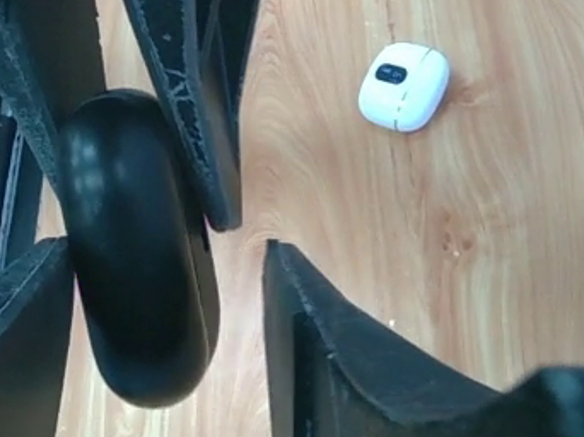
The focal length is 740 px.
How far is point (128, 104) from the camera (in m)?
0.146
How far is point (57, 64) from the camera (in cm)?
16.0
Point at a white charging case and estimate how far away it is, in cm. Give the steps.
Location: (402, 91)
Opposite edges: (384, 126), (424, 47)
Size in the image = √((424 - 384)² + (126 - 47)²) = 89 px
True size ≈ 5.3 cm
Depth = focal length × true size / size in the image = 740 × 5.3 / 89 = 44.1 cm
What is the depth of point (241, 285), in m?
0.437
